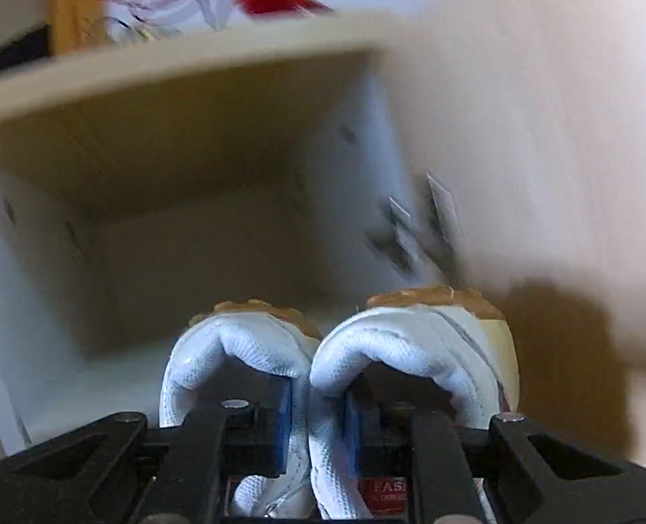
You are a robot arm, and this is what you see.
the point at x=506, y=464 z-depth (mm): 77
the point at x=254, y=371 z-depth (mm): 116
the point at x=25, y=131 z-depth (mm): 257
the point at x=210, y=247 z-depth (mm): 689
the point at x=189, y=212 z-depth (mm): 682
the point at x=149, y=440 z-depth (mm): 83
